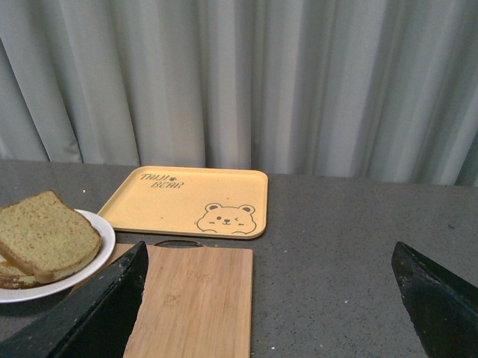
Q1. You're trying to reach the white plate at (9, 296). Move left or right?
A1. left

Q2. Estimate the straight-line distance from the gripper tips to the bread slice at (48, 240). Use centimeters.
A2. 41.7 cm

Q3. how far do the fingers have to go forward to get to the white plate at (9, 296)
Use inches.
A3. 6.6 in

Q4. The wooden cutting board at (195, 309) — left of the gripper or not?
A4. yes

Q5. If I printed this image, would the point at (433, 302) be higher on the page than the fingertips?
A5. no

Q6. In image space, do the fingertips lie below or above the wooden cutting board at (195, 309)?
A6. above

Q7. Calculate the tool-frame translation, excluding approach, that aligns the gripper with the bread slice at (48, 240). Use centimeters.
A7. 27.4 cm left, then 20.6 cm down

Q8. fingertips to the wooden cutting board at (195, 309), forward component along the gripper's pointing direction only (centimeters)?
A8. 16.3 cm

